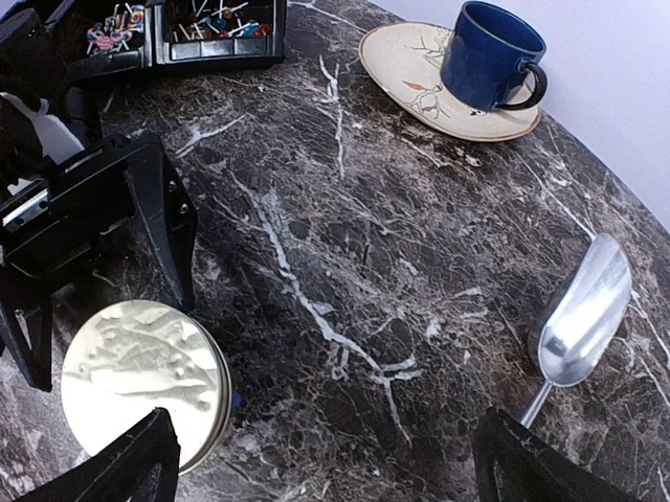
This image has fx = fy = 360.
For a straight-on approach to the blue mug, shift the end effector 144 mm to the right and 135 mm up.
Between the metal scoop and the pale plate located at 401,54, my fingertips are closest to the metal scoop.
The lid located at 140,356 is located 94 mm from the end effector's fingertips.
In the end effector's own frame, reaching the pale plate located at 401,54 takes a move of 82 mm to the right, 132 mm up and 344 mm forward.
